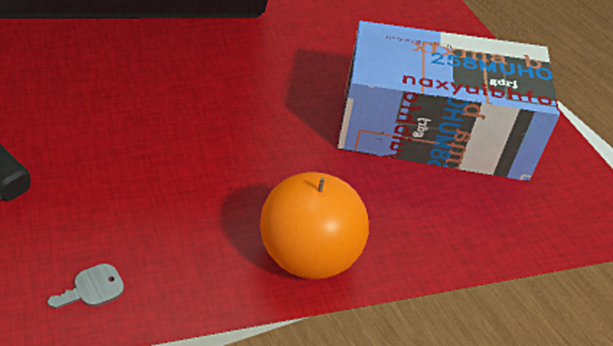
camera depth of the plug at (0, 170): 0.461 metres
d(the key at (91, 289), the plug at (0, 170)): 0.105 metres
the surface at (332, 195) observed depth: 0.432 metres
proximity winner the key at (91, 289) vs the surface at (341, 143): the key at (91, 289)
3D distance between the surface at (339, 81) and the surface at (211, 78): 0.102 metres
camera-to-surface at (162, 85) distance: 0.574 metres
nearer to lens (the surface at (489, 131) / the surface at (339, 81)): the surface at (489, 131)
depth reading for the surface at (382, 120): 0.521 metres
